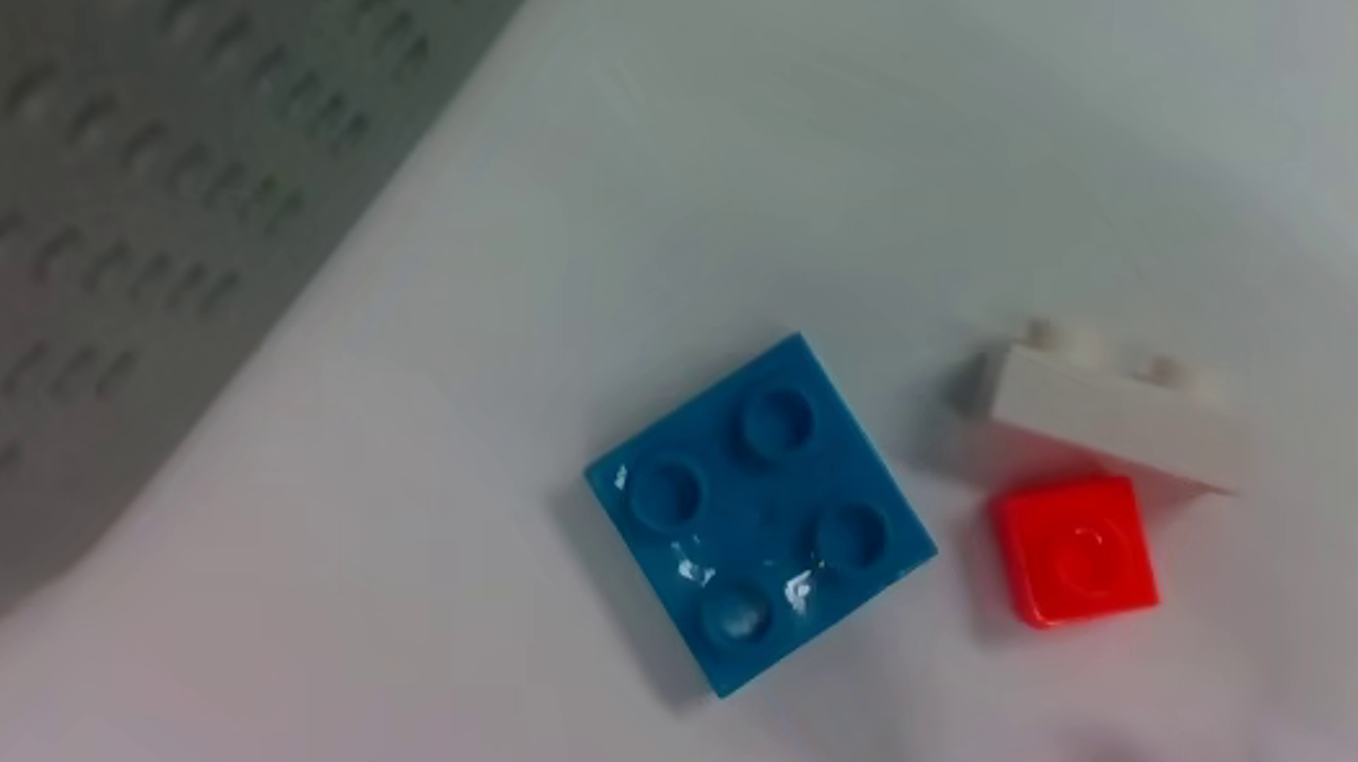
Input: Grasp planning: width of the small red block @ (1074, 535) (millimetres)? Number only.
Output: 17
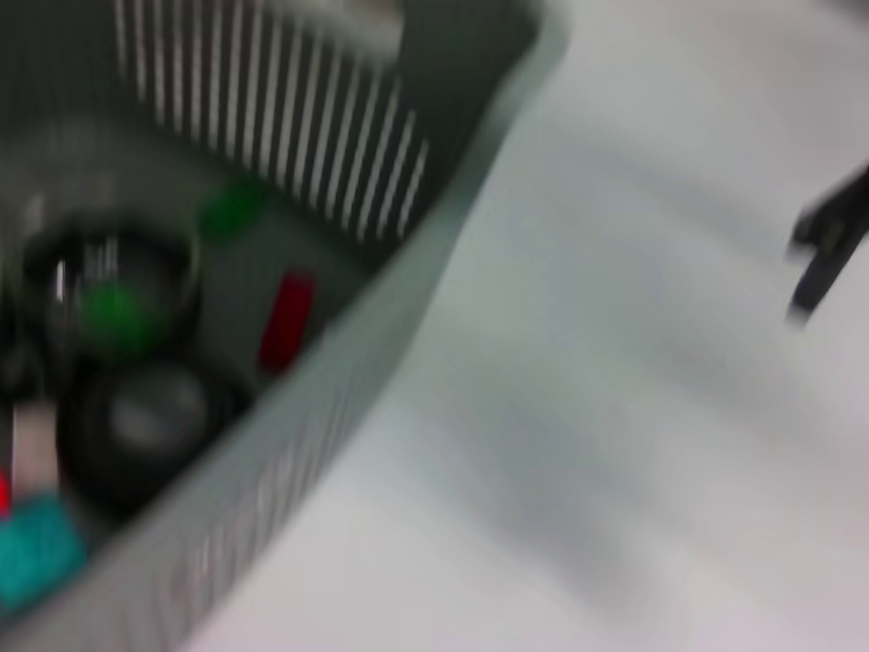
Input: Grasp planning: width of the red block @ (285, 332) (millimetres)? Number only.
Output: 15
